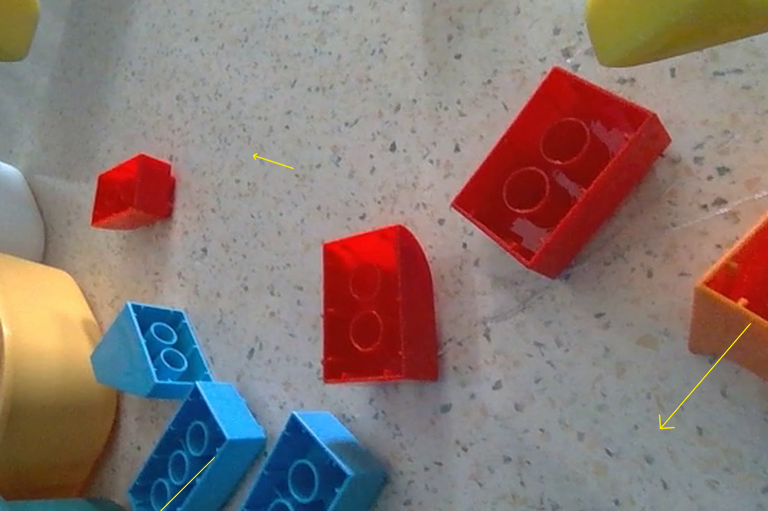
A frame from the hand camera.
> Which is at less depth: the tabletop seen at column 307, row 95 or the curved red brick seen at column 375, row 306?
curved red brick
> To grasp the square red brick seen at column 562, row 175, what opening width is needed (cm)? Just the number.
4.7
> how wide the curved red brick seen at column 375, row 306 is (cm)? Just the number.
3.6
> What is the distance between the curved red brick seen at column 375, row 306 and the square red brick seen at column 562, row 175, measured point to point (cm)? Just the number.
6.7
